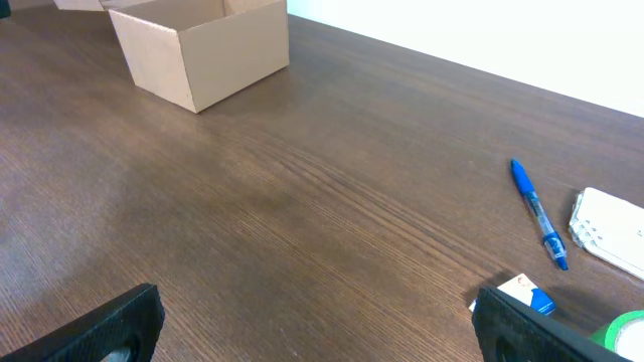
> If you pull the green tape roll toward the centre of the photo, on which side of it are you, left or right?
Left.
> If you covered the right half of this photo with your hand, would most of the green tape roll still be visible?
No.
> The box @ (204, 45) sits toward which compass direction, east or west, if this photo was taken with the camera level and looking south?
East.
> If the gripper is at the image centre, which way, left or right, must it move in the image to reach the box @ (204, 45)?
Left.
